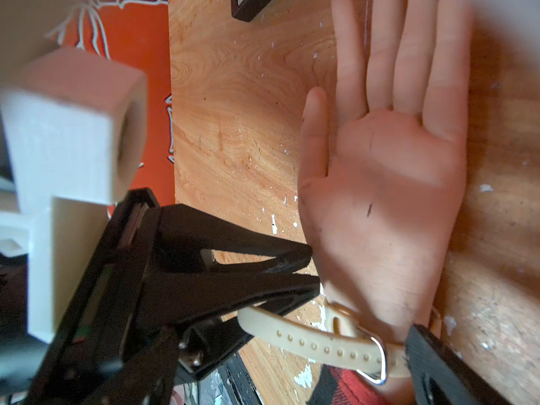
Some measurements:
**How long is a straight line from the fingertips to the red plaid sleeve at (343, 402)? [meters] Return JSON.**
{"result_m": 0.052}

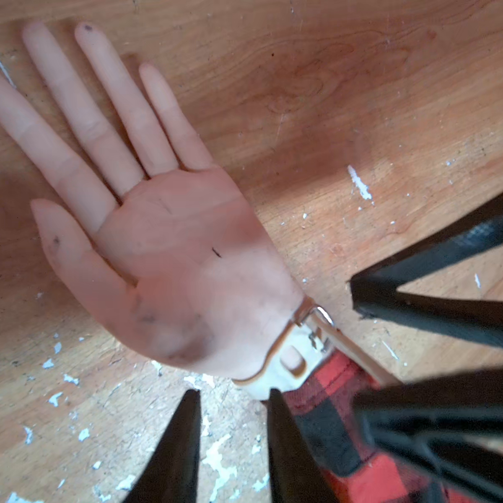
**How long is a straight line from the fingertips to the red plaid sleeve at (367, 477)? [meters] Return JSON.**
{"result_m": 0.082}

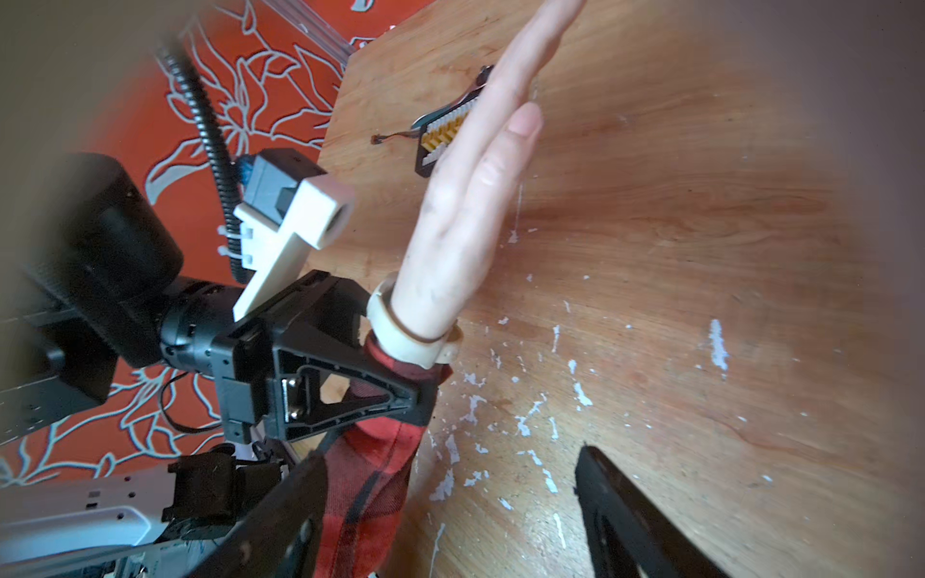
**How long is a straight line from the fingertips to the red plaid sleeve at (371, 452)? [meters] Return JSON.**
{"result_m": 0.123}

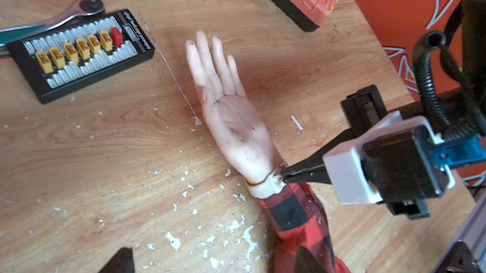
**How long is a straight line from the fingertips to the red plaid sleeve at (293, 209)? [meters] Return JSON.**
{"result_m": 0.192}

